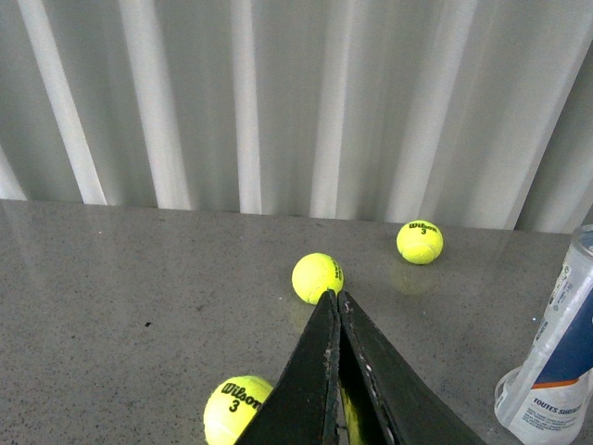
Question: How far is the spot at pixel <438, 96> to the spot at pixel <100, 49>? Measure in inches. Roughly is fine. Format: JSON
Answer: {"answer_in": 21}

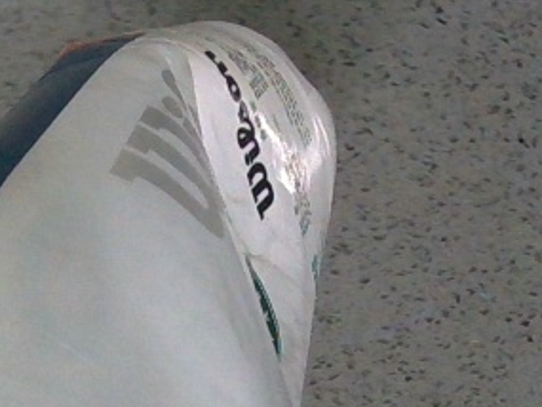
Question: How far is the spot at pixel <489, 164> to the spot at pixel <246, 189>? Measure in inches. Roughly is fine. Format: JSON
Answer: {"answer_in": 5}

